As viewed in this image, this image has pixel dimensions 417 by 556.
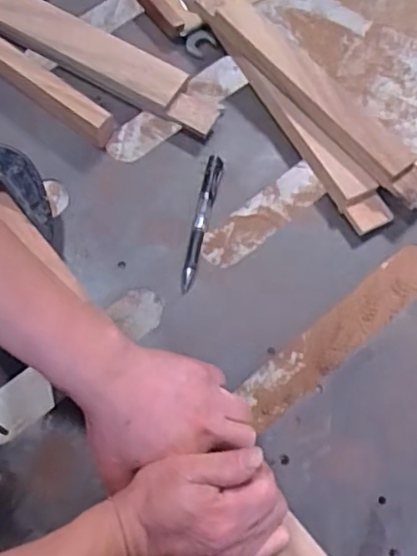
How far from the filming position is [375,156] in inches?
23.41

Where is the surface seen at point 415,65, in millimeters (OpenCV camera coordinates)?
(532, -550, 1653)

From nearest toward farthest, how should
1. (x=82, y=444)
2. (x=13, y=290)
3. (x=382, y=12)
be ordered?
(x=13, y=290)
(x=82, y=444)
(x=382, y=12)

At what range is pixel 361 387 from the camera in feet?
1.853

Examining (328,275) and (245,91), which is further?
(245,91)

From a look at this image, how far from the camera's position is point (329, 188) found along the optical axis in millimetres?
613

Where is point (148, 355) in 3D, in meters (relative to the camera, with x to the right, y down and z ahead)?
(-0.044, 0.057, 0.465)

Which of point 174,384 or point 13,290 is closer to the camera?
point 13,290

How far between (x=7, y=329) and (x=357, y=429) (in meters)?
0.311

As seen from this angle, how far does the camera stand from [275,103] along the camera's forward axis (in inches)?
24.71

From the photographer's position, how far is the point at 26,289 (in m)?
0.399

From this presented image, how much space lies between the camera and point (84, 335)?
0.427 meters

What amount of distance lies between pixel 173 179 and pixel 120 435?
27.1cm

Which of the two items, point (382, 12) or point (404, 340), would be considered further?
point (382, 12)

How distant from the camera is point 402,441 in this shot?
0.557m

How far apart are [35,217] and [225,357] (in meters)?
0.210

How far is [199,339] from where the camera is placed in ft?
1.862

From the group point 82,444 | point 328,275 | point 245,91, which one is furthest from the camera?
point 245,91

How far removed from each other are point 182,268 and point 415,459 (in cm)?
25.4

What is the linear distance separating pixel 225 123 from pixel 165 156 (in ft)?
0.238

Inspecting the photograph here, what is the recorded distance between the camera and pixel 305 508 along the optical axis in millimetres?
520

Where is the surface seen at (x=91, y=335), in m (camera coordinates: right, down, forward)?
(-0.081, 0.040, 0.431)

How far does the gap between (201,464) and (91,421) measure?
3.22 inches
